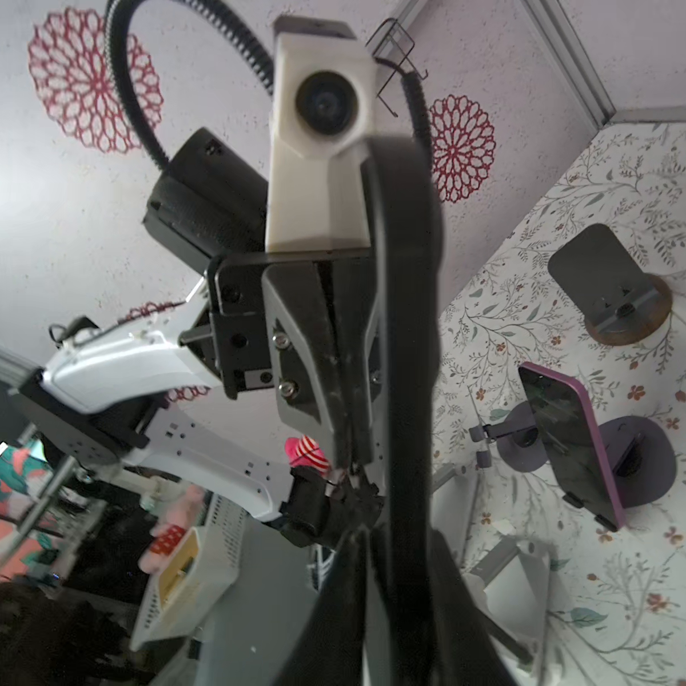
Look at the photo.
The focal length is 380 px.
Q: If a hand at the photo's centre reaches for the grey-purple phone stand near (634, 439), does it go left or right?
A: Right
Q: If the gripper moved left, as seen from its wrist camera, would that carry it toward the purple phone?
A: No
Q: Seen from the camera, would moving leftward make the gripper's sideways miss of the purple phone worse?
A: Yes
